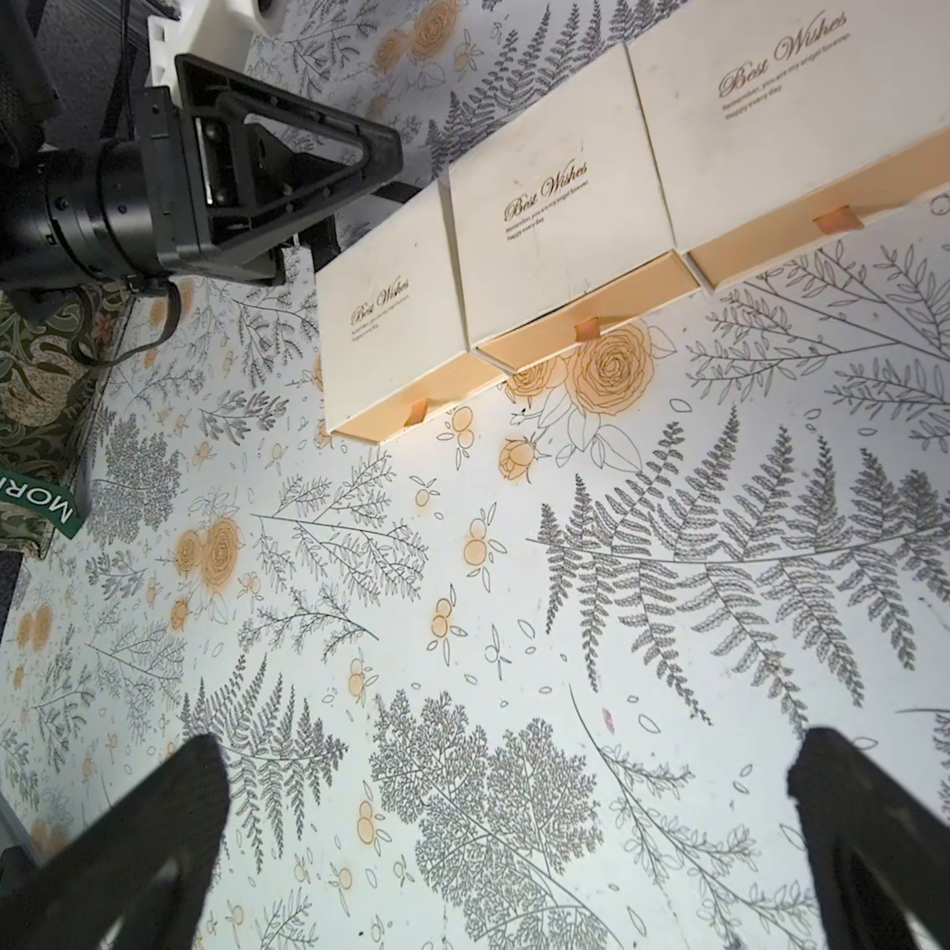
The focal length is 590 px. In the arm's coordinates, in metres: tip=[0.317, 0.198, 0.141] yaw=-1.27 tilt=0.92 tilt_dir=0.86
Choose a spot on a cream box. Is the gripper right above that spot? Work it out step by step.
Cream box: at (822, 91)
Spot straight below the gripper: (732, 689)
Gap right in the picture ≈ 0.053 m
Gap up in the picture ≈ 0.167 m
Picture right, in the arm's axes = (cos(yaw), sin(yaw)) = (cos(-1.27), sin(-1.27)) = (0.296, -0.955)
Picture up, in the arm's axes = (-sin(yaw), cos(yaw)) = (0.955, 0.296)
Move = gap right · picture right + gap up · picture up = 0.053 · (0.296, -0.955) + 0.167 · (0.955, 0.296) = (0.175, -0.001) m
Target = tip + move = (0.317, 0.198) + (0.175, -0.001) = (0.492, 0.197) m
Distance to move = √(0.175² + (-0.001)²) = 0.175 m
Lined up (within 0.02 m)? 0.175 ≥ 0.02, so no
